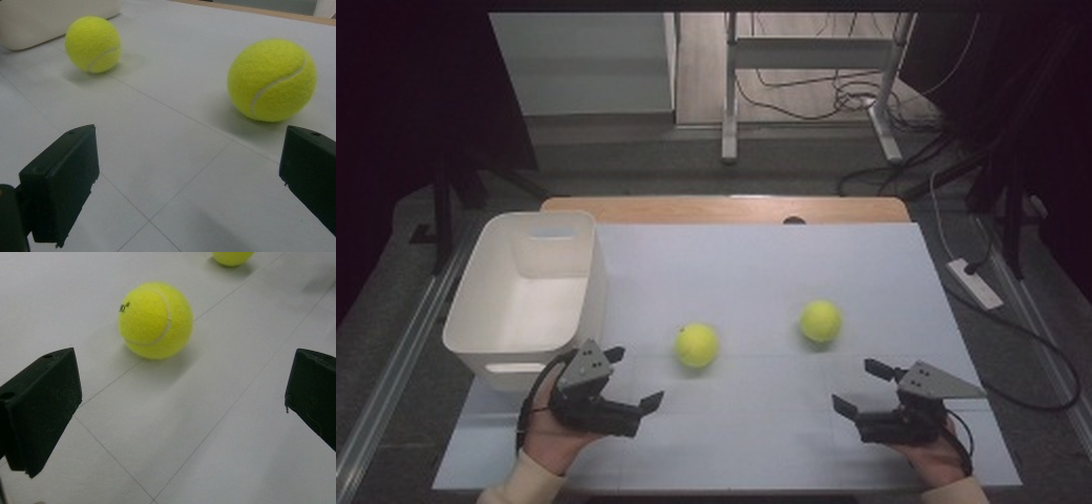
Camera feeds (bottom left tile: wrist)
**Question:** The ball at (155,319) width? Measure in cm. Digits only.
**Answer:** 6.2

